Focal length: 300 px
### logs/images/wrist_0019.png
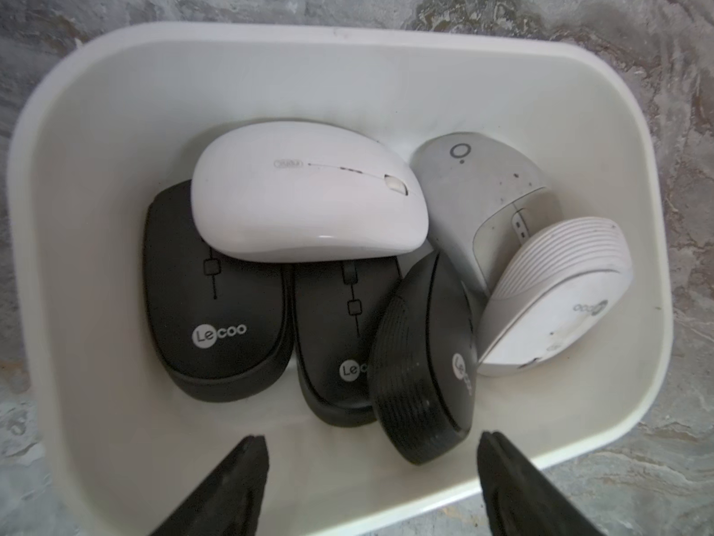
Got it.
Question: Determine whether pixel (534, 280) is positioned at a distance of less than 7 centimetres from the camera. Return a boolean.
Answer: false

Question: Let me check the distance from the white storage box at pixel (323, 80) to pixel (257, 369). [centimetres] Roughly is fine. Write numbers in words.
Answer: eleven centimetres

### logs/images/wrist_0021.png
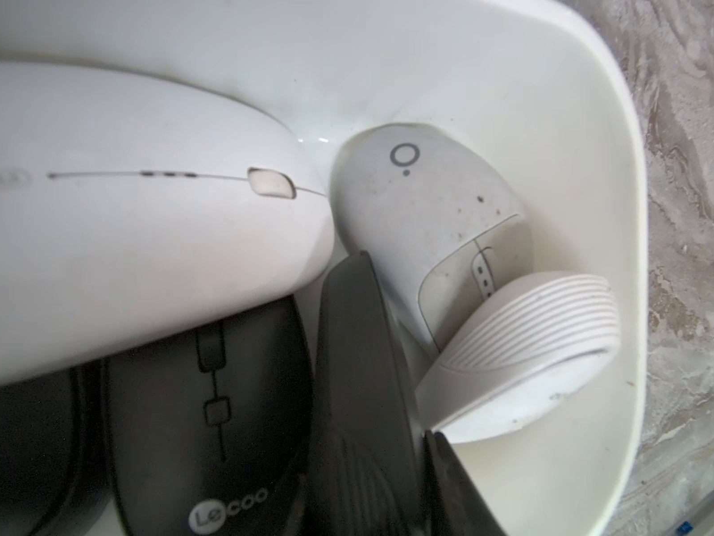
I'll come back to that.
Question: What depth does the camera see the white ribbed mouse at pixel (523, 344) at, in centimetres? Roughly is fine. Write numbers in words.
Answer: eight centimetres

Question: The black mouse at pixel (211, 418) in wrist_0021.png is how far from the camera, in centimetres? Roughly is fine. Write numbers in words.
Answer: nine centimetres

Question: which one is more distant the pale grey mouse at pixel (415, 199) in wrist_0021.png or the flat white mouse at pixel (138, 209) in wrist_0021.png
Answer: the pale grey mouse

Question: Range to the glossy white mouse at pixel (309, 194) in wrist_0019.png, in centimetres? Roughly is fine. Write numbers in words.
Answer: twelve centimetres

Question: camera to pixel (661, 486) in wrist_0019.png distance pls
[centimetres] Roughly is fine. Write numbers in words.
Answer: twenty-one centimetres

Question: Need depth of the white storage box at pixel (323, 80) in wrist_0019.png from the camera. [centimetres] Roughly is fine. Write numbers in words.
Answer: twelve centimetres

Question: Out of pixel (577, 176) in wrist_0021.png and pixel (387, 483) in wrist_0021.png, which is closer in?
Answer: pixel (387, 483) in wrist_0021.png

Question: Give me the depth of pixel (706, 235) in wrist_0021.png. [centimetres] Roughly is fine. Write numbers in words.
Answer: twenty-six centimetres

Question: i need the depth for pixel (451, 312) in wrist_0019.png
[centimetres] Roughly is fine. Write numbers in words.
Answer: thirteen centimetres

